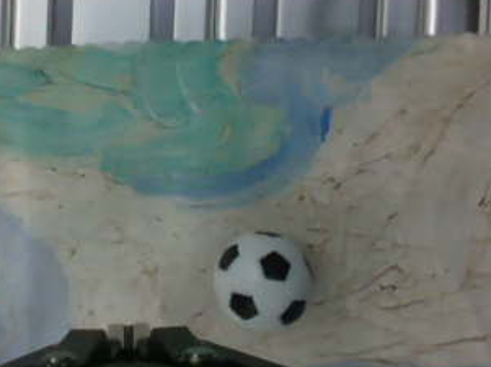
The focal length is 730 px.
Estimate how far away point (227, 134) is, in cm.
27.9
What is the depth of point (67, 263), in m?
0.279
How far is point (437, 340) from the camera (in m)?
0.278
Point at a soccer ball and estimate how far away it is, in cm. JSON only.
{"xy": [261, 274], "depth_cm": 24.9}
